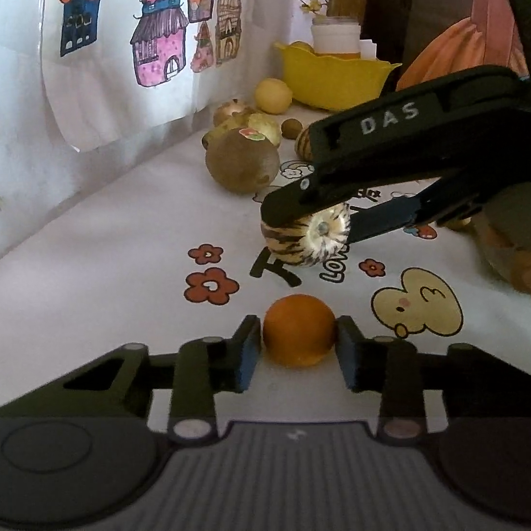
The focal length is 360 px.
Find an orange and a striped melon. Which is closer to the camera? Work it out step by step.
Orange: at (298, 331), depth ≈ 15.0 cm
Striped melon: at (316, 237), depth ≈ 20.4 cm
Compare the depths: 15.0 < 20.4
Closer: orange
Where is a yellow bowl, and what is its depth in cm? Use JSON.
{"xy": [330, 83], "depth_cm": 52.0}
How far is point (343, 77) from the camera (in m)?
0.509
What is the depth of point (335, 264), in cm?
23.5
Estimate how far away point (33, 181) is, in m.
0.197
